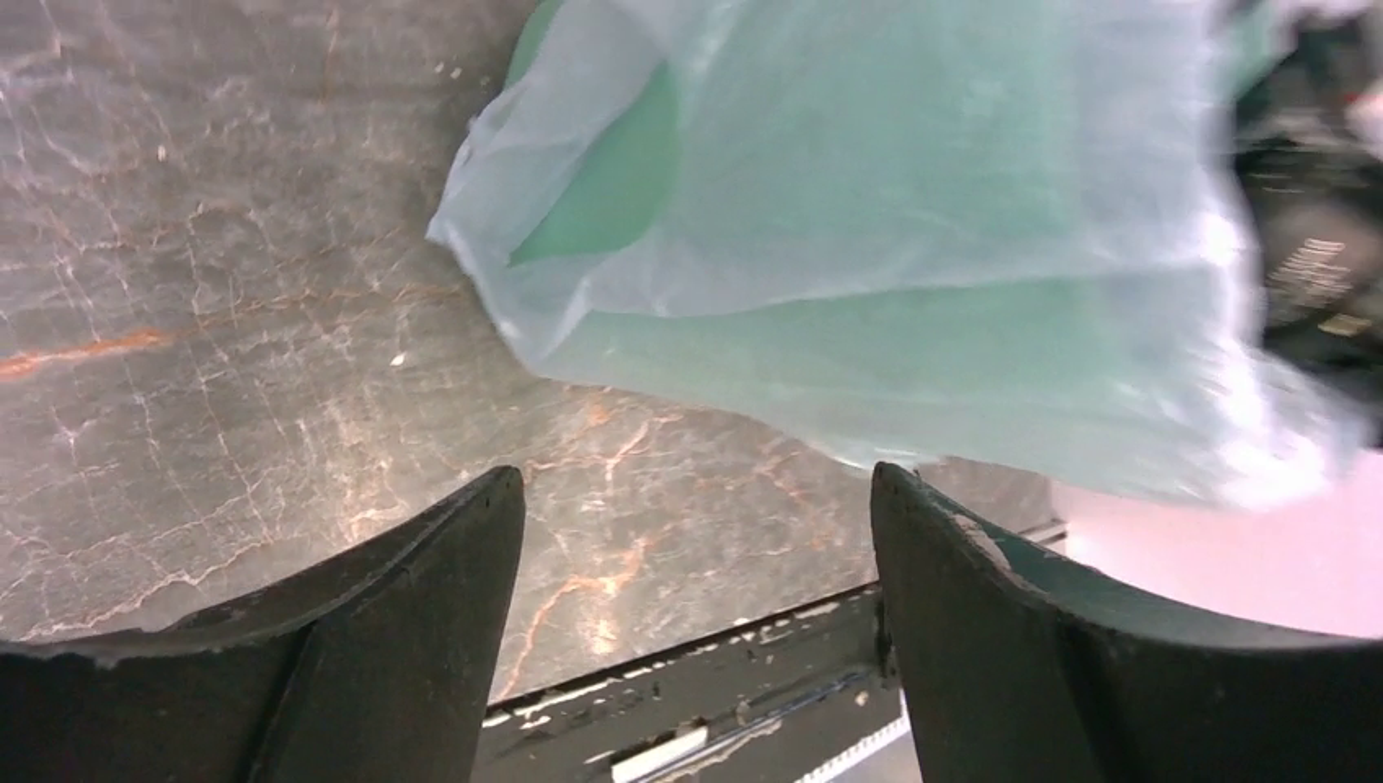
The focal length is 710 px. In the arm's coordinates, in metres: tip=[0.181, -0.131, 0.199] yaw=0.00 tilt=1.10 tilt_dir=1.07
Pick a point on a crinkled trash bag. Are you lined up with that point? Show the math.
Crinkled trash bag: pixel (857, 221)
Where the gripper would land if lowered vertically: (375, 445)
Error right in the picture ≈ 0.024 m
Error up in the picture ≈ 0.055 m
Picture right, in the arm's axes = (cos(yaw), sin(yaw)) = (cos(0.00), sin(0.00)) = (1.000, 0.000)
Picture up, in the arm's axes = (-sin(yaw), cos(yaw)) = (0.000, 1.000)
Move = error right * picture right + error up * picture up = 0.024 * (1.000, 0.000) + 0.055 * (0.000, 1.000) = (0.024, 0.055) m
Goal = tip + move = (0.181, -0.131) + (0.024, 0.055) = (0.205, -0.076) m
Length of the move = sqrt(0.024^2 + 0.055^2) = 0.060 m
Lined up (within 0.02 m)? 0.060 >= 0.02, so no
